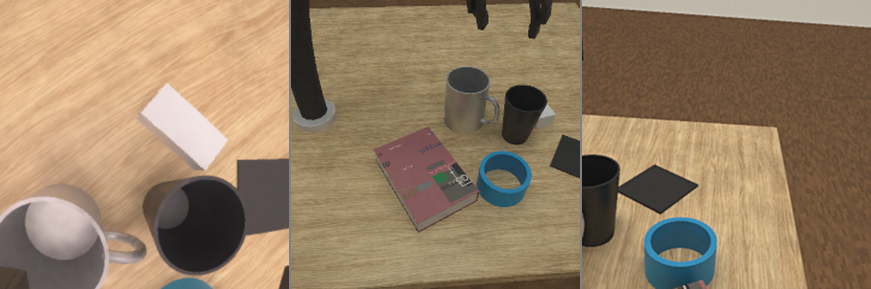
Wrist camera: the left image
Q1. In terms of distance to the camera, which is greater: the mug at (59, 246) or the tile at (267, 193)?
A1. the tile

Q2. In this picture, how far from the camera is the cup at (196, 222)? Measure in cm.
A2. 27.8 cm

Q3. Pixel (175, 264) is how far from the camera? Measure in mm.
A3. 198 mm

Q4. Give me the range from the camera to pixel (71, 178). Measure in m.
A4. 0.286 m

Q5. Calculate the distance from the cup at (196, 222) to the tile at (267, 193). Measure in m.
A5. 0.115 m

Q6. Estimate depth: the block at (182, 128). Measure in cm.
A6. 27.9 cm

